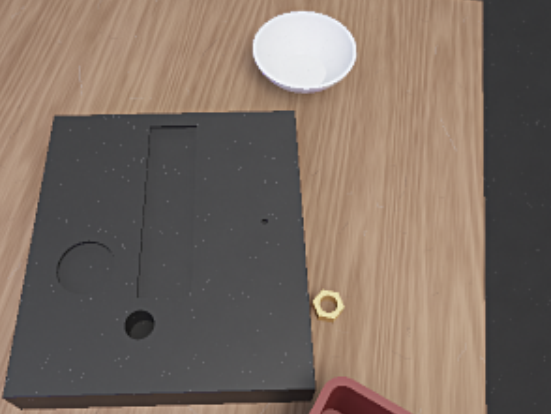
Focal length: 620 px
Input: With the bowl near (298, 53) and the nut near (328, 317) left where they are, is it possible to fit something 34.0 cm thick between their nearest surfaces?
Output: no
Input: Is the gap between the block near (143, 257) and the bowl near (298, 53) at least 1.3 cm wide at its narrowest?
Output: yes
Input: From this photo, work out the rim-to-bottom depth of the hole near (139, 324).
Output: around 2.1 cm
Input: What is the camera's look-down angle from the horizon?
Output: around 62°
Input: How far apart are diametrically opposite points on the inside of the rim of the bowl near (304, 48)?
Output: around 8.5 cm
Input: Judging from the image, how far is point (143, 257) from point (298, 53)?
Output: around 25.0 cm
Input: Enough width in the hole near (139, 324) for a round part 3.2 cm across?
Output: no
